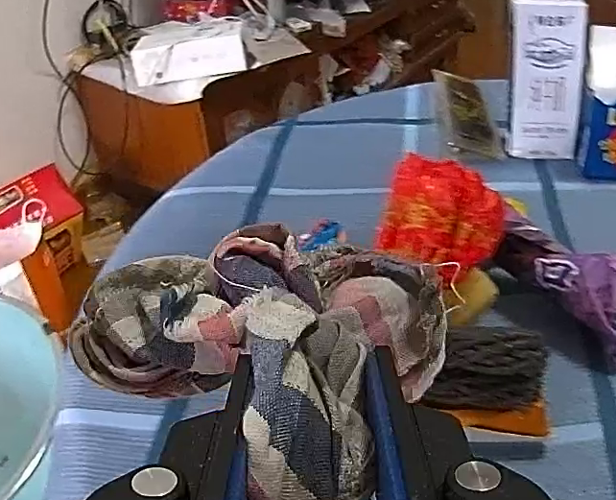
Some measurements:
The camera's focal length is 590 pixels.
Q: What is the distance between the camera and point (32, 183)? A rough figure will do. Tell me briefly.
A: Roughly 125 cm from the viewpoint.
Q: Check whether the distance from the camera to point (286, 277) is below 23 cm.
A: yes
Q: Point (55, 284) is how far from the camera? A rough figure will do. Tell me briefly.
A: Point (55, 284) sits about 114 cm away.
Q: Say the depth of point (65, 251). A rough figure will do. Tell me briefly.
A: Approximately 131 cm.
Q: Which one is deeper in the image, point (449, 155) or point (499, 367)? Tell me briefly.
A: I'd go with point (449, 155).
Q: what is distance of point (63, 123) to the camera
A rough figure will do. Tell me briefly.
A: Around 147 cm.
